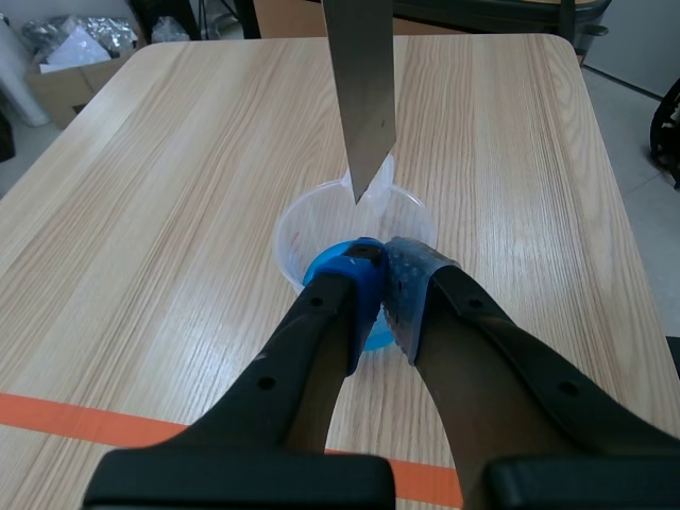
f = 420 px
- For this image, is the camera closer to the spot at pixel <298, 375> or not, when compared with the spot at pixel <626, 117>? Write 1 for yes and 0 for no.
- 1
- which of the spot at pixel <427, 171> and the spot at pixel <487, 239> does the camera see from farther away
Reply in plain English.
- It would be the spot at pixel <427, 171>.
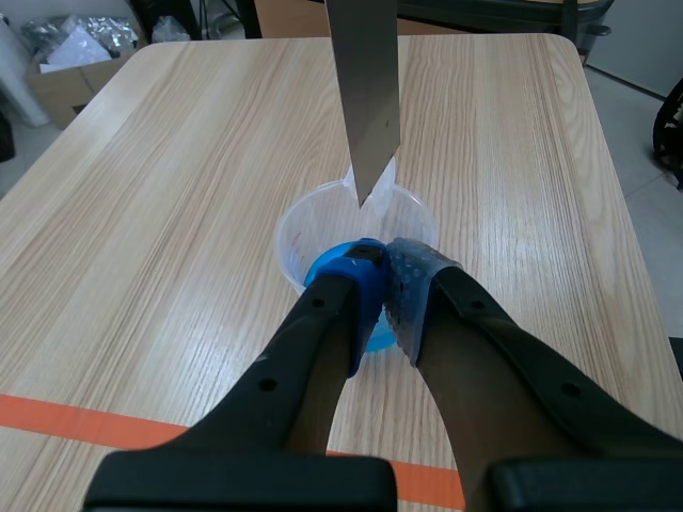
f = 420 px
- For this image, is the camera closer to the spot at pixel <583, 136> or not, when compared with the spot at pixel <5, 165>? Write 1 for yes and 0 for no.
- 1
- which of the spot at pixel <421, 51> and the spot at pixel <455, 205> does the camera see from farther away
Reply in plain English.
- It would be the spot at pixel <421, 51>.
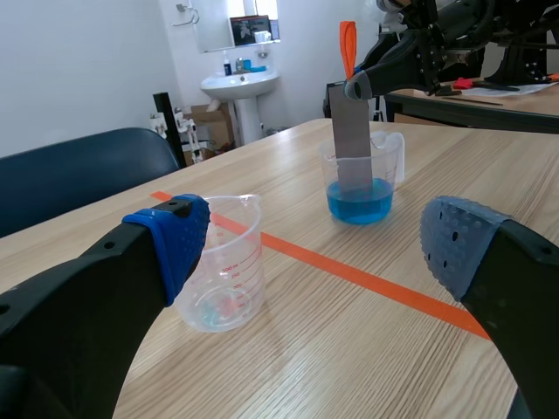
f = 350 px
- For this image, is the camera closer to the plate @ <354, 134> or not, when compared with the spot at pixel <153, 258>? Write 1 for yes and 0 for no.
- 0
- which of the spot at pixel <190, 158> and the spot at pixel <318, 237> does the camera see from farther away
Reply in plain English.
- It would be the spot at pixel <190, 158>.
